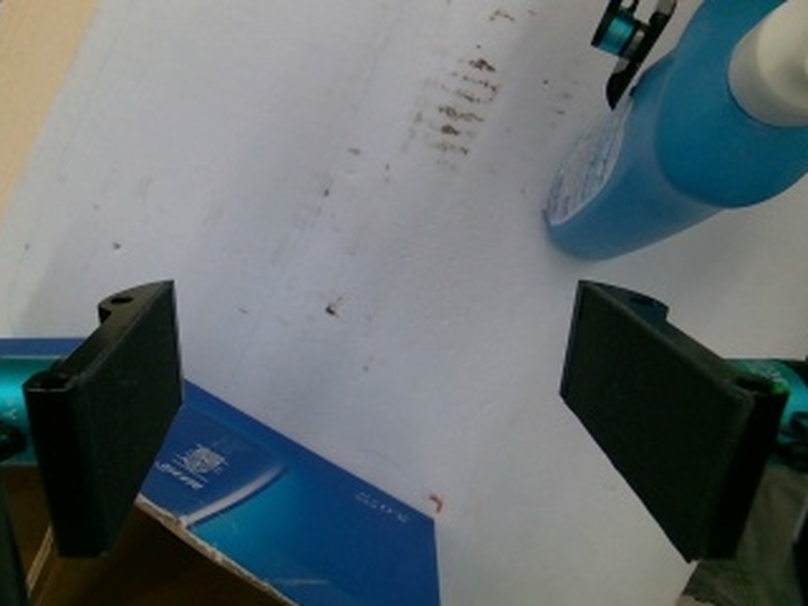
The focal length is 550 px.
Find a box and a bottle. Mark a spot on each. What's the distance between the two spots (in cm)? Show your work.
Box: pixel (261, 528), depth ≈ 21.9 cm
Bottle: pixel (725, 124), depth ≈ 16.4 cm
Gap in the image plane ≈ 20.6 cm
Depth gap = 21.9 - 16.4 = 5.5 cm
Straight-line distance = sqrt(gap in the image plane^2 + depth gap^2) = sqrt(20.6^2 + 5.5^2) = 21.3 cm
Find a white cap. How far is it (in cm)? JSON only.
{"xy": [796, 61], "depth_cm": 13.6}
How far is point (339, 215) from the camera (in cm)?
35.4
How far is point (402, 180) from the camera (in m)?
0.349
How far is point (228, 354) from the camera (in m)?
0.361
